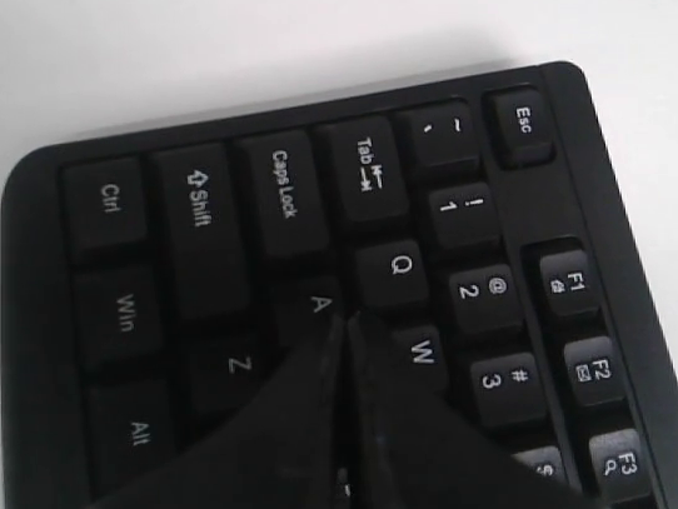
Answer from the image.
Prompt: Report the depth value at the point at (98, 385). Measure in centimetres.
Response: 12.9

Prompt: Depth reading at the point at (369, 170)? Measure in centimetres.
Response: 13.8

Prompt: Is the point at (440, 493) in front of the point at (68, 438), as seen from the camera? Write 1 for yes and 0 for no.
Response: 1

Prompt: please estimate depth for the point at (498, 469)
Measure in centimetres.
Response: 6.6

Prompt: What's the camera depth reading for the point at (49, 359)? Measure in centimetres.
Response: 13.1

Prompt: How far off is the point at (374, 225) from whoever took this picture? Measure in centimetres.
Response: 13.6

